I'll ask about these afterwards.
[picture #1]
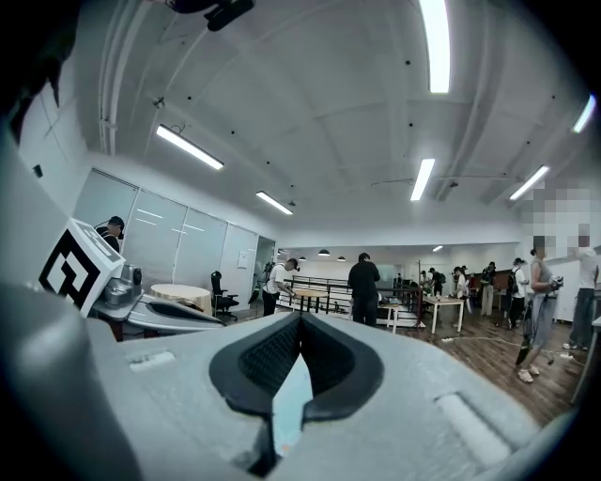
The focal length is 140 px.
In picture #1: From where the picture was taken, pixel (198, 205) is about 2.72 m away.
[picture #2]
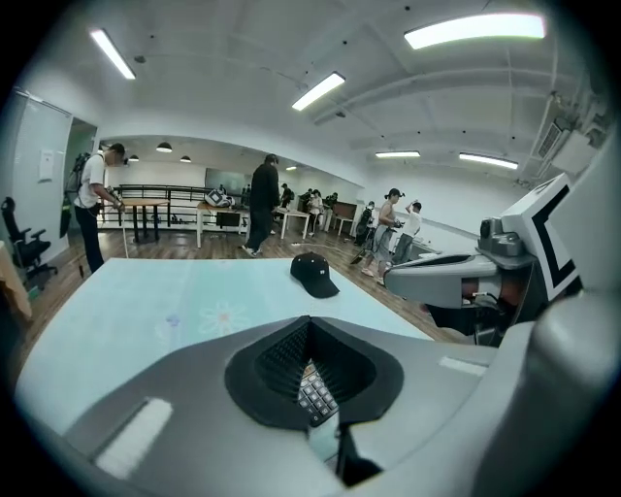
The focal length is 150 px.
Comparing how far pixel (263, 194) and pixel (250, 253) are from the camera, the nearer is pixel (263, 194).
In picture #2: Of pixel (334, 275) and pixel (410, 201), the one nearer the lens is pixel (334, 275).
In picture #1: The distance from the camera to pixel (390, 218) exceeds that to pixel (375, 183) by 1.25 m.
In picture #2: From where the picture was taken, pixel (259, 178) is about 2.08 m away.
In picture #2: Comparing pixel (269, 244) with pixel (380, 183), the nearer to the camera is pixel (269, 244).
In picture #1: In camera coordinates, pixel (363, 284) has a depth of 2.28 m.
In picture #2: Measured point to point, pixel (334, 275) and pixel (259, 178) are 2.00 m apart.
